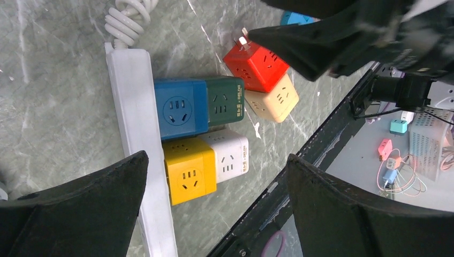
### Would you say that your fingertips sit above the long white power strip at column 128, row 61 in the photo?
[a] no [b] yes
[a] no

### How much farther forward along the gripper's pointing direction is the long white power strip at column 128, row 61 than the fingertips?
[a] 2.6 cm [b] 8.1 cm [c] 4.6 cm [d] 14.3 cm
[b] 8.1 cm

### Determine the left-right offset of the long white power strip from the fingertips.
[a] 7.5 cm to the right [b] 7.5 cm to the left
[b] 7.5 cm to the left

